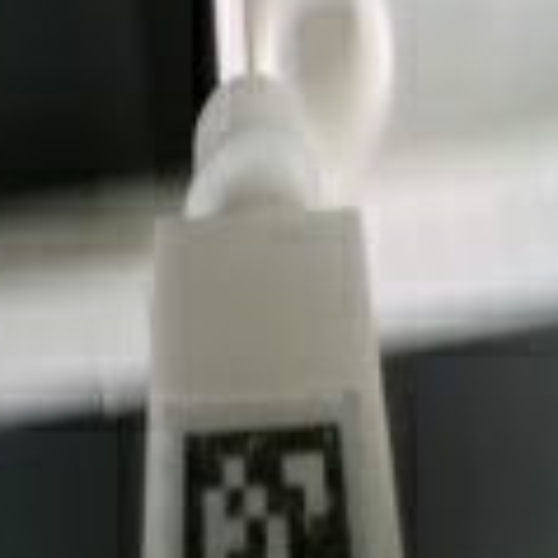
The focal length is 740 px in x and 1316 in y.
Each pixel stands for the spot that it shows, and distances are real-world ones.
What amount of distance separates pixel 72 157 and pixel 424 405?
0.390 ft

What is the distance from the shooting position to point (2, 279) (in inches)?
7.43

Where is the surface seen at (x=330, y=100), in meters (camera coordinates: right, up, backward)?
(0.014, 0.027, -0.203)

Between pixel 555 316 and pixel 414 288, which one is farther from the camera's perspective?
pixel 555 316

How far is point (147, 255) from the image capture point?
7.52 inches

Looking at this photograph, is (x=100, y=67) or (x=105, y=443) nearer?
(x=100, y=67)

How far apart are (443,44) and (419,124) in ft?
0.058

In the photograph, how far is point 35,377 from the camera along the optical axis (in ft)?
0.633

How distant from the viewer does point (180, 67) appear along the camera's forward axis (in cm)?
20.5

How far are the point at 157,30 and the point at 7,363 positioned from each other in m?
0.064

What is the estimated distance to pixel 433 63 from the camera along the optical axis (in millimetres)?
210

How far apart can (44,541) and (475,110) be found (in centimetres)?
15.6

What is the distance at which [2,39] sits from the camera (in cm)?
19.9

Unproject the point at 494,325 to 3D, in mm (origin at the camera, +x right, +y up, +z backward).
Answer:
(67, -8, -236)

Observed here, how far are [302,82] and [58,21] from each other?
0.067 metres

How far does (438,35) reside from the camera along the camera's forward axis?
0.208 meters

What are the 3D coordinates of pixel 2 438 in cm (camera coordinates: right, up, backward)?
(-8.8, -2.8, -23.0)

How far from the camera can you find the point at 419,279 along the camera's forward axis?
0.653 ft

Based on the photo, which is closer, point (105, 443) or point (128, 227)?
point (128, 227)

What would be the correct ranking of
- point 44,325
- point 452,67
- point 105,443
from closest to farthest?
point 44,325 < point 452,67 < point 105,443

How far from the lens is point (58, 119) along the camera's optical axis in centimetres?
20.6

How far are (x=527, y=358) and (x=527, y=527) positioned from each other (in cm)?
3.9

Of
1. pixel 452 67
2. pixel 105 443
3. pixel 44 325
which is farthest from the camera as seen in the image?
pixel 105 443
